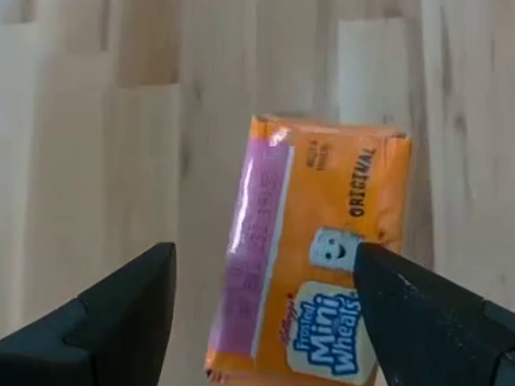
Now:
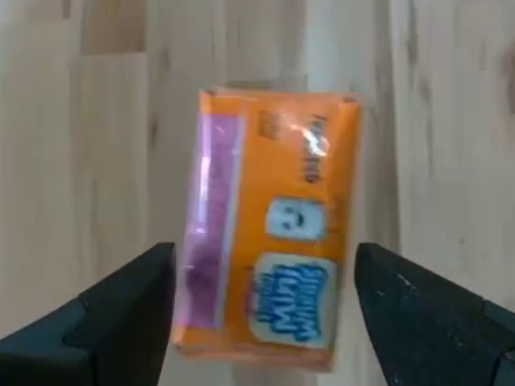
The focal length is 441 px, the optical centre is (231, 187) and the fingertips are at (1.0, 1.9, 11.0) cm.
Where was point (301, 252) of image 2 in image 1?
[342, 283]
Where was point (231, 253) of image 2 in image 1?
[271, 280]
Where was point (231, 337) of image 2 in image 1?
[265, 366]
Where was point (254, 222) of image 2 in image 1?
[296, 251]
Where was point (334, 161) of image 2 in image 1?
[381, 196]
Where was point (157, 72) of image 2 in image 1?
[190, 103]
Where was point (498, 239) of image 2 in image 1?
out of view
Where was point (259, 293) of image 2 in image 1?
[298, 321]
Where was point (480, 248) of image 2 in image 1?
out of view
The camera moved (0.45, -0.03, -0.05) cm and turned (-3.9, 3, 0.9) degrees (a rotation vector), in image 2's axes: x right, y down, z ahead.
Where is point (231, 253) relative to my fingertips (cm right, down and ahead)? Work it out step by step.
In image 1: (271, 280)
Lens distortion: small
With the camera's turn undone = (271, 280) rotated by (3.9, -3, -0.9) degrees = (249, 248)
Disparity in x = 249 - 231 = 18 px
Pixels from centre = 249 - 231 = 18 px
Depth = (focal length * move right - pixels from centre * move ahead) / disparity = (441 * 0.45 - 18 * (-0.05)) / 18 = (198.45 - (-0.9)) / 18 = 199.35 / 18 = 11.1 cm
Right of the camera = (x - centre x) * depth / focal length = (231 - 231) * 11.1 / 441 = 0.0 cm
Down from the camera = (y - centre y) * depth / focal length = (253 - 187) * 11.1 / 441 = 1.7 cm
From the fingertips = (right, down, depth) - fingertips = (0.0, 1.7, 11.1) - (1.0, 1.9, 11.0) = (-1.0, -0.2, 0.1) cm
If I closed now, would that point be between the fingertips? yes
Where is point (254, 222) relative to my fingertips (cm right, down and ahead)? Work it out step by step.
In image 1: (296, 251)
Lens distortion: small
With the camera's turn undone = (296, 251) rotated by (3.9, -3, -0.9) degrees = (273, 219)
Disparity in x = 273 - 254 = 19 px
Pixels from centre = 273 - 231 = 42 px
Depth = (focal length * move right - pixels from centre * move ahead) / disparity = (441 * 0.45 - 42 * (-0.05)) / 19 = (198.45 - (-2.1)) / 19 = 200.55 / 19 = 10.6 cm
Right of the camera = (x - centre x) * depth / focal length = (254 - 231) * 10.6 / 441 = 0.6 cm
Down from the camera = (y - centre y) * depth / focal length = (222 - 187) * 10.6 / 441 = 0.8 cm
From the fingertips = (right, down, depth) - fingertips = (0.6, 0.8, 10.6) - (1.0, 1.9, 11.0) = (-0.4, -1.1, -0.4) cm
If I closed now, would that point be between the fingertips? maybe
